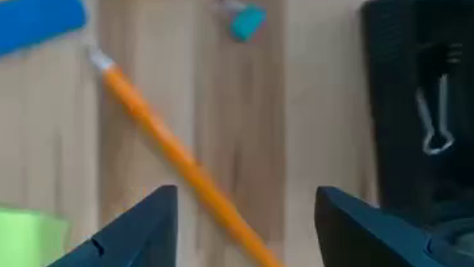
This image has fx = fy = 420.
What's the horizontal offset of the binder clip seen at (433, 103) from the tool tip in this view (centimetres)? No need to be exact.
For the binder clip seen at (433, 103): 9 centimetres to the right.
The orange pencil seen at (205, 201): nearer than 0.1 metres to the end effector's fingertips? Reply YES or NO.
YES
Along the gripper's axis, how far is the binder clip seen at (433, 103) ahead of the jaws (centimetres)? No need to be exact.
Around 10 centimetres to go.
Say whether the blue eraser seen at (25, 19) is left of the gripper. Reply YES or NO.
YES
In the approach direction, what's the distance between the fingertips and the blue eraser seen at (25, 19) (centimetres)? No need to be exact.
It's 8 centimetres.
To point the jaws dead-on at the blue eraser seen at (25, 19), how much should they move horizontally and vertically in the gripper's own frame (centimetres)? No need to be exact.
The alignment correction needed for the blue eraser seen at (25, 19) in the gripper frame is 9 centimetres to the left and 4 centimetres up.
